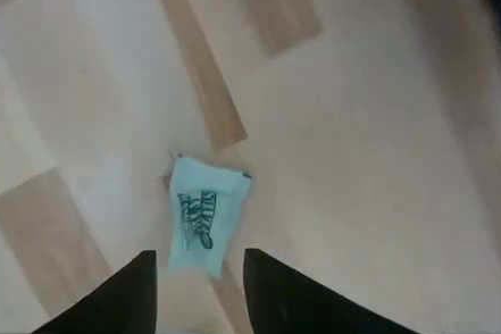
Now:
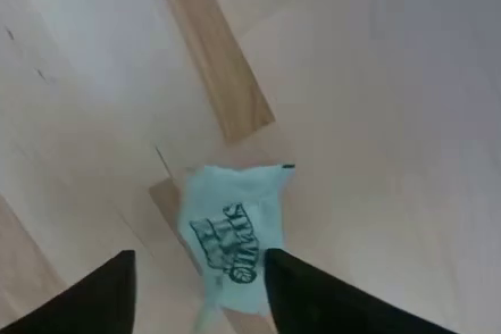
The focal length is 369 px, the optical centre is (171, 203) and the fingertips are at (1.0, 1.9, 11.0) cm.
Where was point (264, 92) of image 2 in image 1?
[242, 120]
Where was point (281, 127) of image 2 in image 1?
[252, 143]
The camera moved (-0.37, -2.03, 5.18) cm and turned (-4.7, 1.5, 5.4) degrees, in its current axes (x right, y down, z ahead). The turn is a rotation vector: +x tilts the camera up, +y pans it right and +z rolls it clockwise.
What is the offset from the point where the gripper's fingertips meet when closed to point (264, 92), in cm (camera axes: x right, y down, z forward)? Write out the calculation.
In image 1: (242, 120)
Lens distortion: small
With the camera's turn undone = (242, 120) rotated by (4.7, -1.5, -5.4) degrees = (224, 82)
Disparity in x = 224 - 264 = -40 px
Pixels from centre = 224 - 171 = 53 px
Depth = (focal length · move right - pixels from centre · move ahead) / disparity = (369 · (-0.37) - 53 · 5.18) / (-40) = (-136.53 - 274.54) / (-40) = -411.07 / (-40) = 10.3 cm
Right of the camera = (x - centre x) · depth / focal length = (264 - 171) · 10.3 / 369 = 2.6 cm
Down from the camera = (y - centre y) · depth / focal length = (92 - 203) · 10.3 / 369 = -3.1 cm
Offset = (right, down, depth) - fingertips = (2.6, -3.1, 10.3) - (1.0, 1.9, 11.0) = (1.6, -5.0, -0.7) cm
Between the fingers? no
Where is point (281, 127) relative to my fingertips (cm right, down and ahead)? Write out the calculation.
In image 1: (252, 143)
Lens distortion: small
With the camera's turn undone = (252, 143) rotated by (4.7, -1.5, -5.4) degrees = (236, 105)
Disparity in x = 236 - 281 = -45 px
Pixels from centre = 236 - 171 = 65 px
Depth = (focal length · move right - pixels from centre · move ahead) / disparity = (369 · (-0.37) - 65 · 5.18) / (-45) = (-136.53 - 336.7) / (-45) = -473.23 / (-45) = 10.5 cm
Right of the camera = (x - centre x) · depth / focal length = (281 - 171) · 10.5 / 369 = 3.1 cm
Down from the camera = (y - centre y) · depth / focal length = (127 - 203) · 10.5 / 369 = -2.2 cm
Offset = (right, down, depth) - fingertips = (3.1, -2.2, 10.5) - (1.0, 1.9, 11.0) = (2.1, -4.1, -0.5) cm
Between the fingers? no
